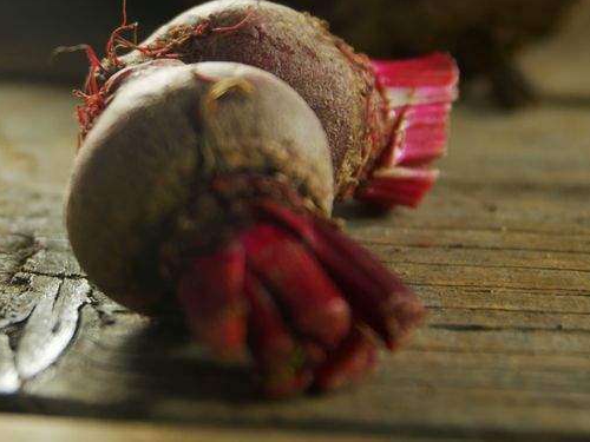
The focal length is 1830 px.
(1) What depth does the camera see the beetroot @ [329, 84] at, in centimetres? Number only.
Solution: 35.3
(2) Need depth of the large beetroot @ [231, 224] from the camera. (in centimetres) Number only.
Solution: 29.8
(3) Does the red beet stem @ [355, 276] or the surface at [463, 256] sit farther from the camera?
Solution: surface at [463, 256]
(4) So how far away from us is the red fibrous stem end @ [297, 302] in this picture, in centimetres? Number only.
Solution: 28.9
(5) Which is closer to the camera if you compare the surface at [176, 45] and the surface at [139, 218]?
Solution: surface at [139, 218]
